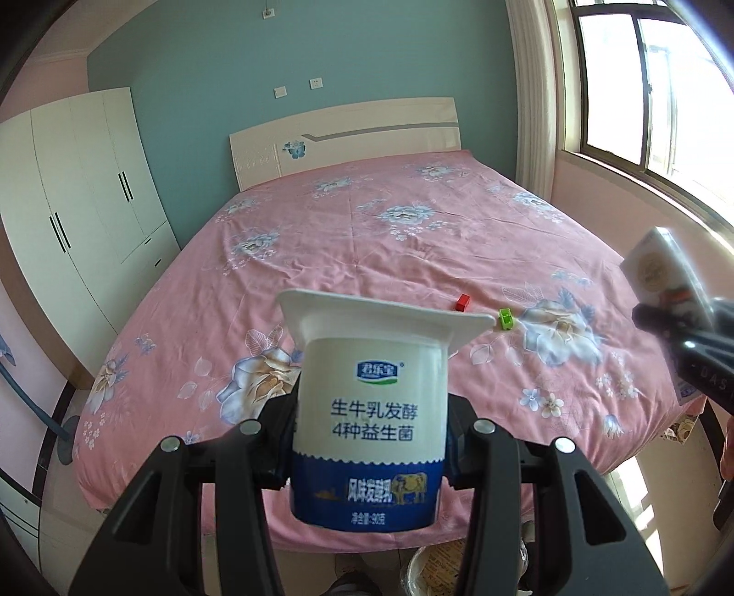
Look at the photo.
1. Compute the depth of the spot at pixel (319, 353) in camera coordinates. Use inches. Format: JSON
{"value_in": 2.9}
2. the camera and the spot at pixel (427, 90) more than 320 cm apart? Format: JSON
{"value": false}
